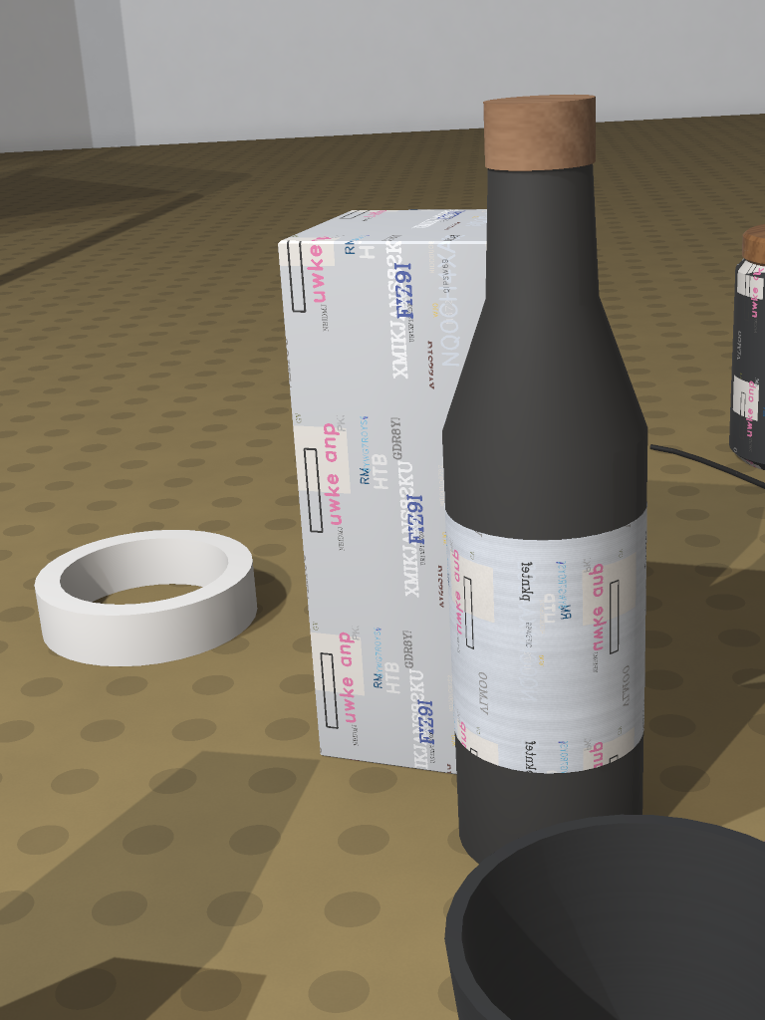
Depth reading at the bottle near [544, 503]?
14.5 inches
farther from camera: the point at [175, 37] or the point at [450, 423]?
the point at [175, 37]
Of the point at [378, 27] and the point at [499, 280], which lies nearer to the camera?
the point at [499, 280]
